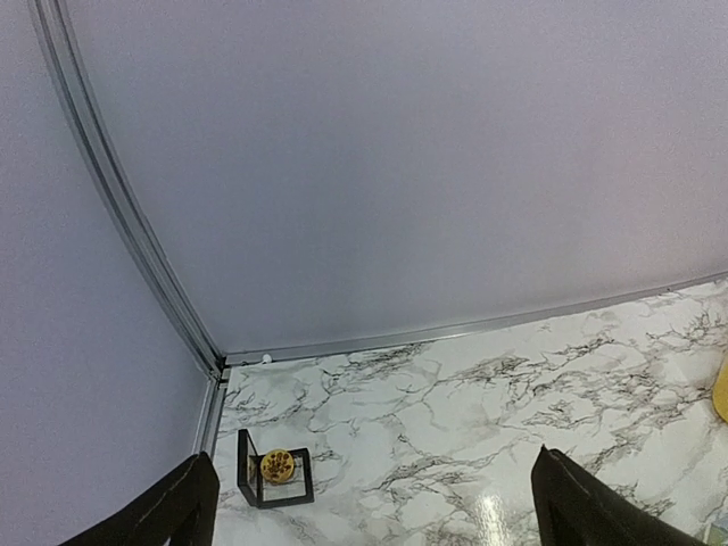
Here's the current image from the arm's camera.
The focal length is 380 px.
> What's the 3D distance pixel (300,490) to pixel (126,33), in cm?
They're about 55.3 centimetres apart.
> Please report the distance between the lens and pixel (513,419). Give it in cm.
Close to 42.6 centimetres.
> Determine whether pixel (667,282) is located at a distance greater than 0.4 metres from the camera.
Yes.
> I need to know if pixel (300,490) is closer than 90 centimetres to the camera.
Yes.
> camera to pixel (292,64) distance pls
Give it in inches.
The depth is 13.5 inches.
